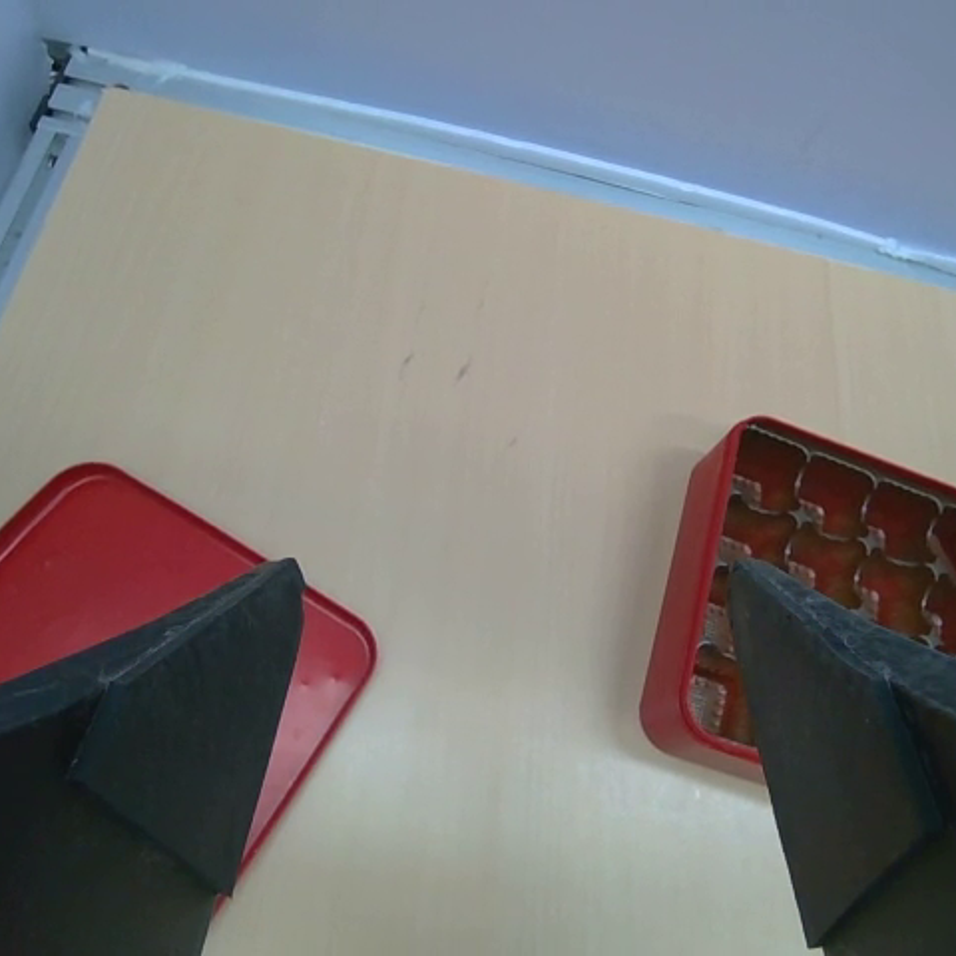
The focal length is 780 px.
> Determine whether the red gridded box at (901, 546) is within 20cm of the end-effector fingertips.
No
